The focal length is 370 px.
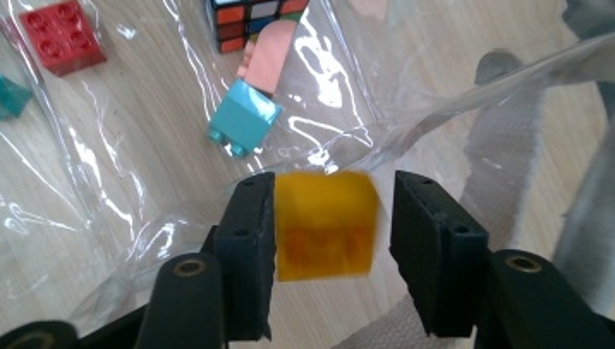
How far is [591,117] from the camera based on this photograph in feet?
1.046

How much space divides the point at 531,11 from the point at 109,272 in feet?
1.223

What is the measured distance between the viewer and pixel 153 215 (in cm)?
23.3

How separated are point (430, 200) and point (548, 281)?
0.094ft

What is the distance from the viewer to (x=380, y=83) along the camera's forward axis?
0.274 meters

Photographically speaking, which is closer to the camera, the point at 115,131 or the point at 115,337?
the point at 115,337

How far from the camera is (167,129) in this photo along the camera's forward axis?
237 millimetres

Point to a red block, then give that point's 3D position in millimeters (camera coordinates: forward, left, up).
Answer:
(64,36), at (208, 137, 78)

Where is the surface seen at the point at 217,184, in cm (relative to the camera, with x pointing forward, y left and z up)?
(24.3, 5.9, -0.7)

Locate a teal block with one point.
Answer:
[244, 121]

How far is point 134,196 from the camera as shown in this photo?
231mm

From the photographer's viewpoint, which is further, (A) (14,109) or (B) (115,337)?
(A) (14,109)

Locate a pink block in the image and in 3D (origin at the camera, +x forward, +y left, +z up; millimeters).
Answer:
(272,54), at (223, 21, 72)

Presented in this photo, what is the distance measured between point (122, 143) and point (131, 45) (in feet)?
0.205

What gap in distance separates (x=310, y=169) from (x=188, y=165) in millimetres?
80

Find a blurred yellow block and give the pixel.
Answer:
(323, 227)

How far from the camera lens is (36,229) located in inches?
8.57

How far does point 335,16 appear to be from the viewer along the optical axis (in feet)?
0.878

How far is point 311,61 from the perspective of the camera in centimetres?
26.2

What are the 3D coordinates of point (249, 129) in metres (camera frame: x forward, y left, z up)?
(0.223, 0.034, 0.027)

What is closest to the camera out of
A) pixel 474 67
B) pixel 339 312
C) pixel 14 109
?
pixel 14 109
